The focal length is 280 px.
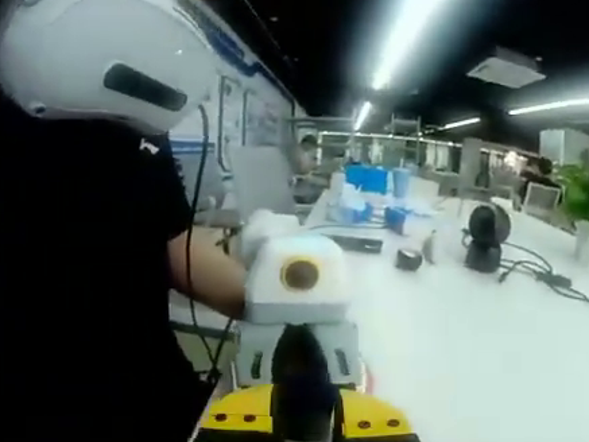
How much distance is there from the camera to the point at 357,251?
2.016ft

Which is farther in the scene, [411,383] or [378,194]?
[378,194]

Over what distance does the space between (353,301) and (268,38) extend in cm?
384.0

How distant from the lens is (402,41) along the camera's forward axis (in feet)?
9.209

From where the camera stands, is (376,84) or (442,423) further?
(376,84)

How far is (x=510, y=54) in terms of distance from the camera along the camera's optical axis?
7.414 feet

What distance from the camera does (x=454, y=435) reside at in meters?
0.157

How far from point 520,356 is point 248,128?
3739mm

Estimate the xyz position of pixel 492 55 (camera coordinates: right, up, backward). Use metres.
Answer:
(2.291, 2.109, -2.393)

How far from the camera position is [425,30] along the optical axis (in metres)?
2.514

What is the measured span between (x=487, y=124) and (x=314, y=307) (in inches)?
219.30

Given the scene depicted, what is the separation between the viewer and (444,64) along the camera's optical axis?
3.214m

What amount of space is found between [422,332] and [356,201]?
0.593 metres

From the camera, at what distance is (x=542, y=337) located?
25.4cm

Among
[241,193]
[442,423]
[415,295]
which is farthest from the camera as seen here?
[241,193]

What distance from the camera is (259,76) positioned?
3.763 m

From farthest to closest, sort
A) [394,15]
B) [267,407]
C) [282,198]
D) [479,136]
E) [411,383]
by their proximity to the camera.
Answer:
[479,136]
[394,15]
[282,198]
[411,383]
[267,407]

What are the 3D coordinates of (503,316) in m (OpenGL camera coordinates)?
(0.310, -0.135, -0.323)

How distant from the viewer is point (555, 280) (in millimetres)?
391

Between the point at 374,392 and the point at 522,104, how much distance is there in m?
5.095

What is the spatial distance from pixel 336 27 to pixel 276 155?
232.9cm

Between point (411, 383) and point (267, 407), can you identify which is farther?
point (411, 383)

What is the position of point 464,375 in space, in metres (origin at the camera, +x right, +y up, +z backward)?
(0.176, -0.159, -0.227)
